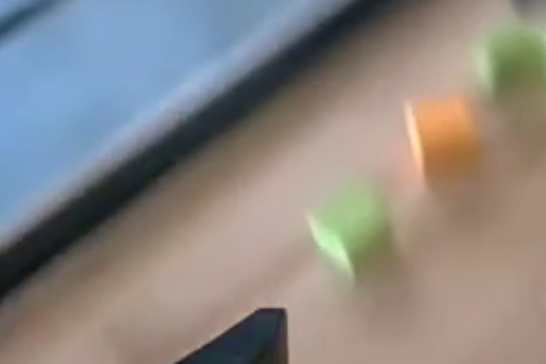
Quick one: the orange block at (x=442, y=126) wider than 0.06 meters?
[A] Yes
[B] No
B
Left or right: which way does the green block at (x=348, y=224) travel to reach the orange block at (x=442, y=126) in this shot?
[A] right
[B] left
A
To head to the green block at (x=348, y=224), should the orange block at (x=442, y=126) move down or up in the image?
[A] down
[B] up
A
